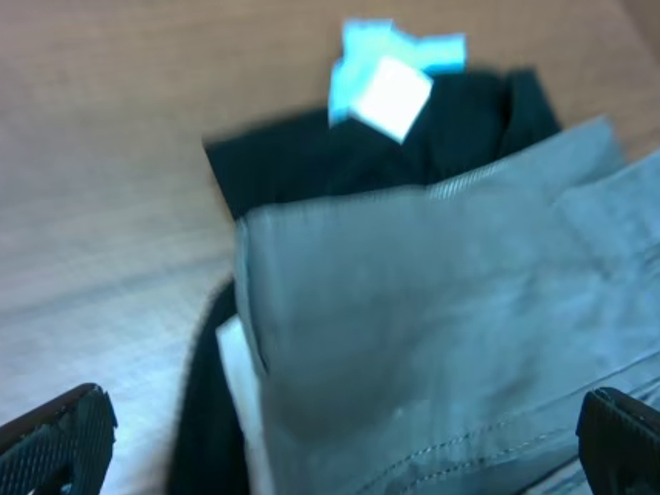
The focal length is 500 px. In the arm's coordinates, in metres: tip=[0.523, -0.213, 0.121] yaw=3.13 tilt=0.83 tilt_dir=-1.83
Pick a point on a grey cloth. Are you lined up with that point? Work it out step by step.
Grey cloth: pixel (514, 286)
Spot straight below the gripper: (294, 417)
Gap right in the image ≈ 0.074 m
Gap up in the image ≈ 0.044 m
Image right, in the arm's axes = (cos(yaw), sin(yaw)) = (cos(3.13), sin(3.13)) = (-1.000, 0.012)
Image up, in the arm's axes = (-sin(yaw), cos(yaw)) = (-0.012, -1.000)
Move = gap right × image right + gap up × image up = 0.074 × (-1.000, 0.012) + 0.044 × (-0.012, -1.000) = (-0.075, -0.043) m
Target = tip + move = (0.523, -0.213) + (-0.075, -0.043) = (0.448, -0.256) m
Length of the move = √((-0.075)² + (-0.043)²) = 0.086 m
Lined up (within 0.02 m)? 0.086 ≥ 0.02, so no
